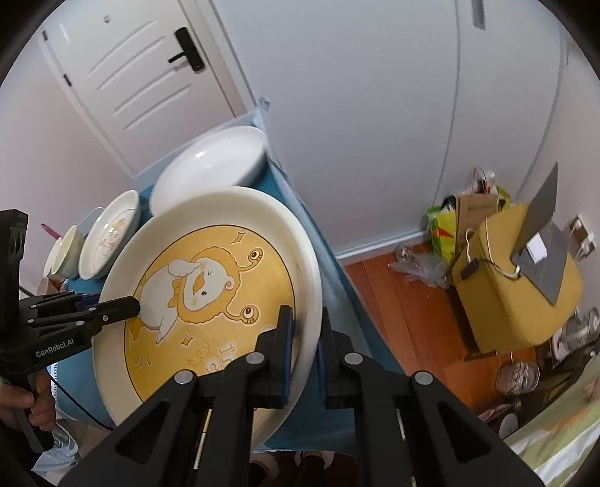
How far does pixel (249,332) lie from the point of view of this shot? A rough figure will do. Somewhere near 5 in.
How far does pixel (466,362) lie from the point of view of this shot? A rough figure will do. Somewhere near 24 in.
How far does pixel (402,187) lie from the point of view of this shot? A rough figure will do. Somewhere near 26 in.
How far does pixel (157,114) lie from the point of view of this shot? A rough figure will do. Somewhere near 34 in.
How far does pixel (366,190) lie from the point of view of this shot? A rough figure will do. Somewhere near 26 in.
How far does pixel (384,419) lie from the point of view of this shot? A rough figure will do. Somewhere near 2 in.
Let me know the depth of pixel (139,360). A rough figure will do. Around 6 in.
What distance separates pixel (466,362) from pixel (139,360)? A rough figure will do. roughly 37 in
